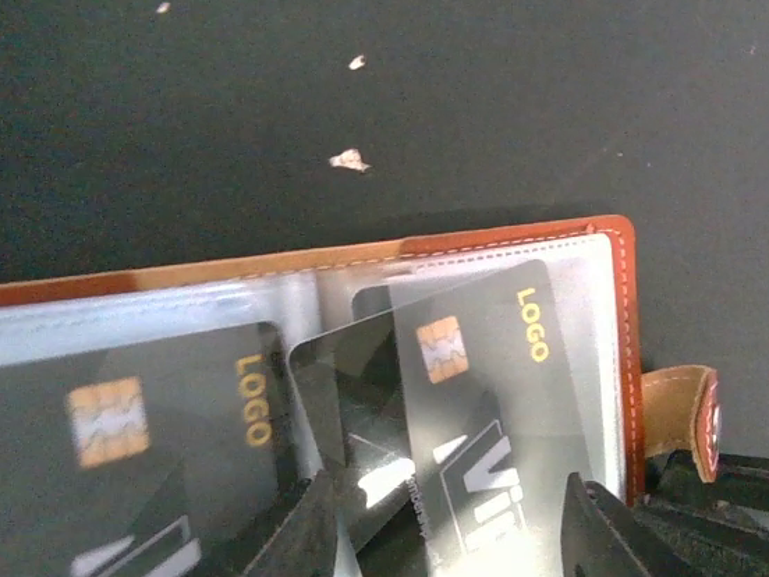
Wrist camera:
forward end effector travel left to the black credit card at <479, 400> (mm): 16
